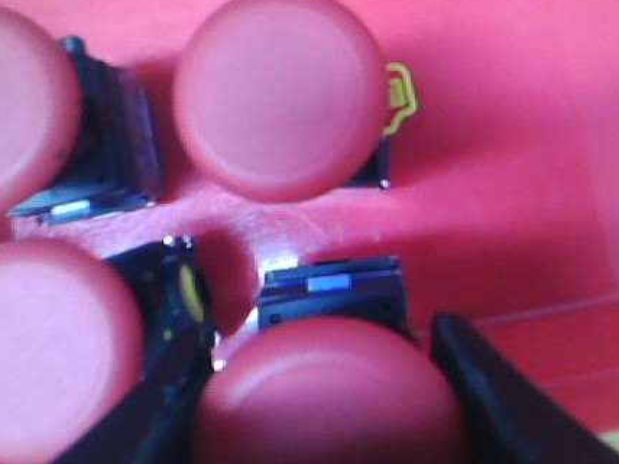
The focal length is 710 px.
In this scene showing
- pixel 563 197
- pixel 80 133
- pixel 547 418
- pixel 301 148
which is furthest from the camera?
pixel 563 197

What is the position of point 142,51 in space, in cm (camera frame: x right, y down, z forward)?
(-4.7, -5.1, 20.0)

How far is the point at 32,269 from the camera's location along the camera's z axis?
123 millimetres

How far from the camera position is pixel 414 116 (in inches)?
7.74

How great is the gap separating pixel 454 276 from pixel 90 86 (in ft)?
0.35

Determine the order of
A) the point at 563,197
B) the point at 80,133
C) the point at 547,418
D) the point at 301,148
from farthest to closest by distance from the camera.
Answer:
the point at 563,197 > the point at 80,133 > the point at 301,148 > the point at 547,418

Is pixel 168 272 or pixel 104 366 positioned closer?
pixel 104 366

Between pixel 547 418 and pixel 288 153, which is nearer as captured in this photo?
pixel 547 418

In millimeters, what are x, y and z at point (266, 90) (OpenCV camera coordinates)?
(-7, -24, 122)

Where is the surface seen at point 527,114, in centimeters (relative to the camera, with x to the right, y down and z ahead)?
(6.0, -3.2, 19.5)

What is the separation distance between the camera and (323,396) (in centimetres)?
8.7

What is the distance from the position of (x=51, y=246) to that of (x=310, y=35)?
5.8 cm

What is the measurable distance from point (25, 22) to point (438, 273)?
0.12 m

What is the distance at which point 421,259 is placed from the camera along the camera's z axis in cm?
19.5

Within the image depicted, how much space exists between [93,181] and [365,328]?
88 millimetres

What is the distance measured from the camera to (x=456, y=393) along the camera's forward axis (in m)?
0.10

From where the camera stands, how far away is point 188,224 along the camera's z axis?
19.8 centimetres

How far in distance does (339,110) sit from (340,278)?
0.03 meters

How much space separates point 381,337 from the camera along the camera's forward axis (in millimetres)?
93

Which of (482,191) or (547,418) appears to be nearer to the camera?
(547,418)

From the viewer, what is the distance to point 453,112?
0.644 feet

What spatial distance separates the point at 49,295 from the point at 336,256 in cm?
9.0

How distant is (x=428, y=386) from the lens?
9.0 cm
